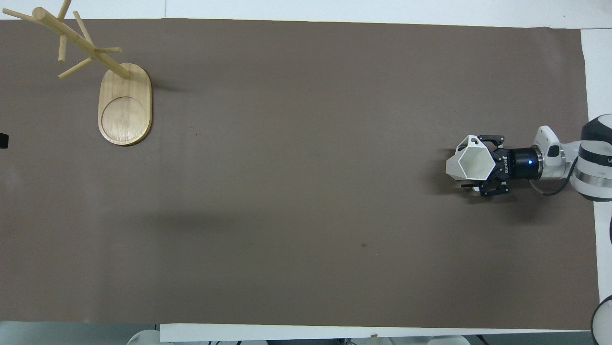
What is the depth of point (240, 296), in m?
0.821
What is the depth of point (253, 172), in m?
0.853
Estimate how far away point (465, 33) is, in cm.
88.3
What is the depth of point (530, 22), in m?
0.891
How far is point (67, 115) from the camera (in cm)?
86.7
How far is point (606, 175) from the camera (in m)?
0.651
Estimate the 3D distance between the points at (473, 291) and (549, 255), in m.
0.223
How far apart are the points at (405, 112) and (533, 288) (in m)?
0.555
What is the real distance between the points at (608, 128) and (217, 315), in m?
0.934
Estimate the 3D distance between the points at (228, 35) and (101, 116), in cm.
39.4
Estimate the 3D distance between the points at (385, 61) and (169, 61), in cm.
58.3
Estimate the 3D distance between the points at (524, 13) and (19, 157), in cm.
140.5
